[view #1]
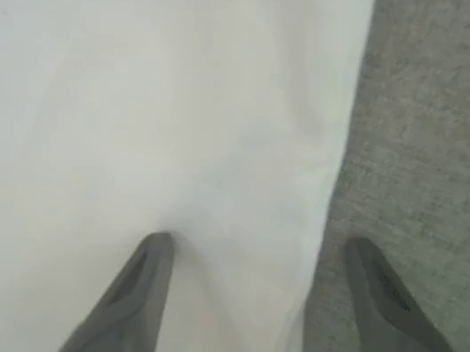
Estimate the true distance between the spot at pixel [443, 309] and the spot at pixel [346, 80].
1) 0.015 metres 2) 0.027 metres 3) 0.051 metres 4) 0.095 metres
3
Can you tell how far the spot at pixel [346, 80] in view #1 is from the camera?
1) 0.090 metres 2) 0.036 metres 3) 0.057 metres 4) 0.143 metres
1
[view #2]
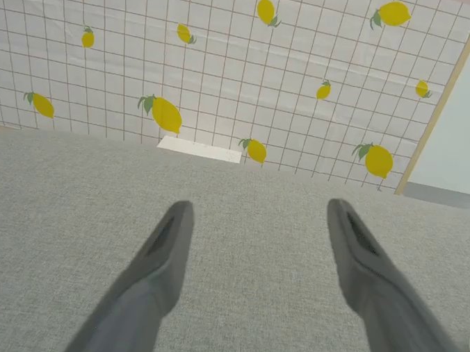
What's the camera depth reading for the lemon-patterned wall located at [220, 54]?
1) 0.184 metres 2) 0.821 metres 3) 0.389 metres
2
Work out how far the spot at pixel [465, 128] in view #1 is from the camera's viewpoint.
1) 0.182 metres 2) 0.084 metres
2
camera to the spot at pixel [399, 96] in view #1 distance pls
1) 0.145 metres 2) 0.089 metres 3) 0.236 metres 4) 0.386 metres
2
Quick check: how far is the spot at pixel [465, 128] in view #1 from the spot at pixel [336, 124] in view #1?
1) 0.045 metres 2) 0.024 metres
2
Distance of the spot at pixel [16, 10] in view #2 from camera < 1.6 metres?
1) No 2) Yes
2
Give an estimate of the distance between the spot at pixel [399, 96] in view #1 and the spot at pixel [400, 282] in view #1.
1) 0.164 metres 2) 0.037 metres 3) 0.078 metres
2
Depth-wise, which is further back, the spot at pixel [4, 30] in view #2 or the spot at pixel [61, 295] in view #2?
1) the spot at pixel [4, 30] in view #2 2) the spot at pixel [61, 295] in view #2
1
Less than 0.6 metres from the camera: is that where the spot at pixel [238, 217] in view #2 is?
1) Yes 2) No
1
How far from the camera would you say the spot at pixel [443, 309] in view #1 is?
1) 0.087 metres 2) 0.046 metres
1
